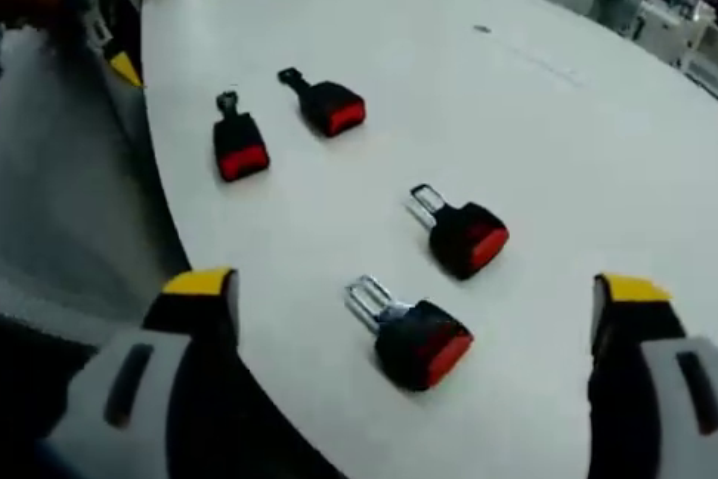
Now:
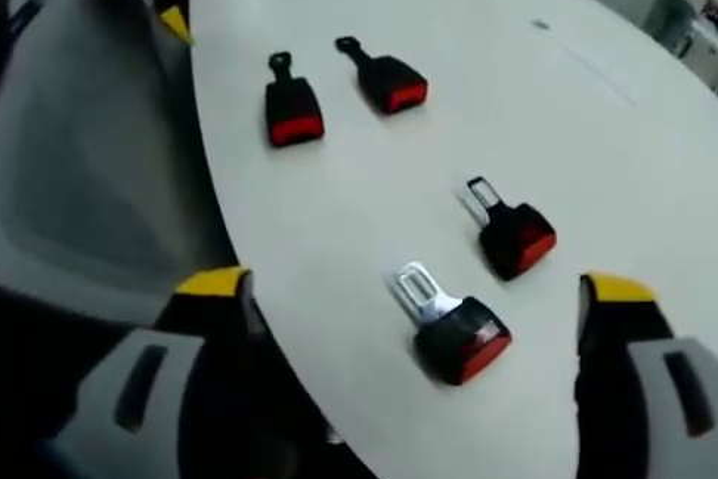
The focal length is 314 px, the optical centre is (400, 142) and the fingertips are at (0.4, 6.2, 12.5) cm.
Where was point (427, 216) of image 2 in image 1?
[375, 228]
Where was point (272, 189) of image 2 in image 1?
[227, 222]
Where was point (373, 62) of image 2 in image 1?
[312, 90]
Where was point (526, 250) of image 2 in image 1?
[477, 248]
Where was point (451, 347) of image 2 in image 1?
[412, 352]
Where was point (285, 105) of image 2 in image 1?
[232, 141]
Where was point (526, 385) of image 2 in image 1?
[494, 384]
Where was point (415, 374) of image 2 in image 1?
[379, 382]
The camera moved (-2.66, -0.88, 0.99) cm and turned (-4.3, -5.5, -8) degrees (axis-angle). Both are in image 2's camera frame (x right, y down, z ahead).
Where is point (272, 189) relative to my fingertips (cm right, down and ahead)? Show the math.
In image 1: (227, 222)
Lens distortion: too large to triangulate
Depth ≈ 24.0 cm
Right of the camera ≈ -10.5 cm
Down from the camera ≈ 3.9 cm
From the fingertips = (right, down, depth) - fingertips = (-10.5, 3.9, 24.0) - (0.4, 6.2, 12.5) = (-10.9, -2.3, 11.5) cm
Between the fingers? no
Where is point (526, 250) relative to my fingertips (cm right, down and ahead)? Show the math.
In image 1: (477, 248)
Lens distortion: too large to triangulate
Depth ≈ 20.2 cm
Right of the camera ≈ 9.0 cm
Down from the camera ≈ 7.7 cm
From the fingertips = (right, down, depth) - fingertips = (9.0, 7.7, 20.2) - (0.4, 6.2, 12.5) = (8.6, 1.5, 7.7) cm
Between the fingers? no
